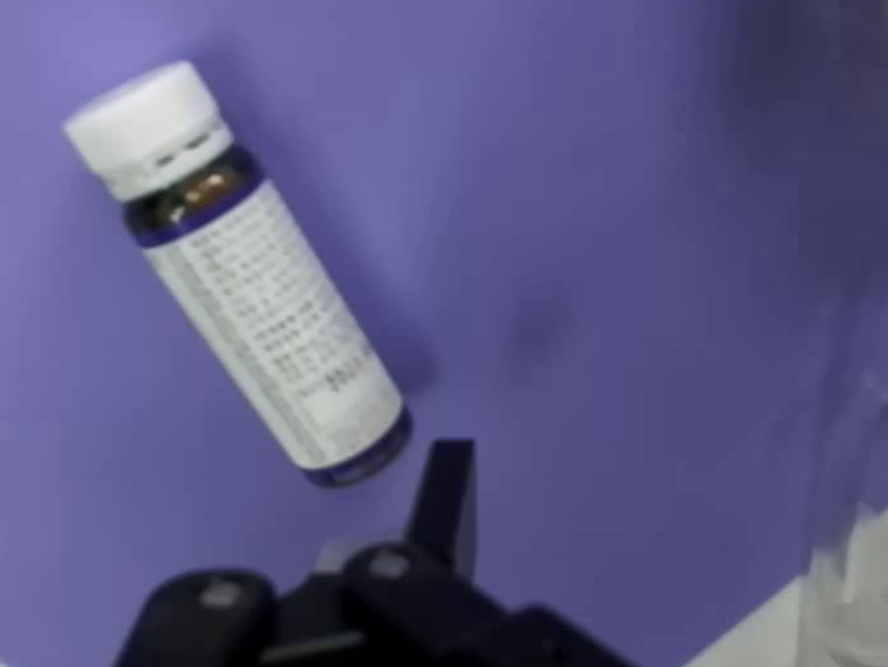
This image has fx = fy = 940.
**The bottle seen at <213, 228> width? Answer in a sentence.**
I'd put it at 0.9 inches.

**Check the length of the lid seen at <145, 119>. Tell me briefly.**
Estimated 0.9 inches.

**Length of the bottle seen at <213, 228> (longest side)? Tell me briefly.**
Best guess, 3.2 inches.

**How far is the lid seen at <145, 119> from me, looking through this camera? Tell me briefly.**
About 5.7 inches from the camera.

